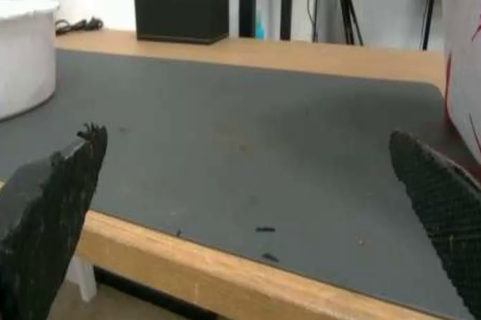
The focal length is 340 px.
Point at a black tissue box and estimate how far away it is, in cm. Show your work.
Pixel: (191, 14)
Opposite edges: (135, 14), (228, 14)
Apparent size = 228 - 135 = 93 px
Actual size ≈ 22.6 cm
Depth = focal length × actual size / apparent size = 340 × 22.6 / 93 = 82.6 cm
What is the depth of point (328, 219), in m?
0.259
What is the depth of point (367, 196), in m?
0.282
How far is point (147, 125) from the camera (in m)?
0.412
